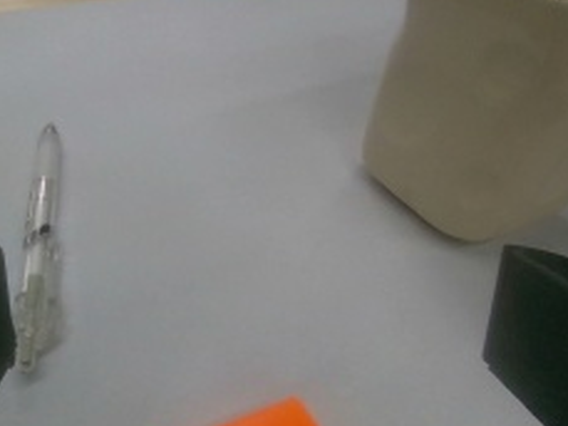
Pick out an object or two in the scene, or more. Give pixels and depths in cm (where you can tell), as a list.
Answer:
- clear pen (40,236)
- cream ceramic cup (512,87): 20.4 cm

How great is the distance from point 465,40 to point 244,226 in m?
0.11

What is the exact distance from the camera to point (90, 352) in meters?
0.17

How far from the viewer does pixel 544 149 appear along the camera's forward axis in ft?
0.71

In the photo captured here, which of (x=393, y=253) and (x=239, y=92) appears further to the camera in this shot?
(x=239, y=92)

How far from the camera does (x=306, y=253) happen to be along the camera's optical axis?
233mm

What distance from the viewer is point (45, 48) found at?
34.1 centimetres

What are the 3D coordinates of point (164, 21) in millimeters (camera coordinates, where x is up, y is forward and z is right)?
(145, 404, -91)

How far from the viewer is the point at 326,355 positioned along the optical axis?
195 millimetres

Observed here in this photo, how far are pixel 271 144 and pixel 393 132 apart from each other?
2.70 inches

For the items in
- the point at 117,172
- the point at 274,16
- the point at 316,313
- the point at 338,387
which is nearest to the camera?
the point at 338,387

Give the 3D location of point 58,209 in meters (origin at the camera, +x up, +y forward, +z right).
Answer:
(0.002, 0.226, -0.100)

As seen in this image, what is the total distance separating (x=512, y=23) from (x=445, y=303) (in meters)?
0.10

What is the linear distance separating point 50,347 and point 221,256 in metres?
0.08

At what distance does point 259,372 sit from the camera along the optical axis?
184 millimetres

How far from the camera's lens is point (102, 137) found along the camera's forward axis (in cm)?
27.4

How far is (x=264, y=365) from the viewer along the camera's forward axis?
18.7 centimetres

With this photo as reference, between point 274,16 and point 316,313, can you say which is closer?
point 316,313
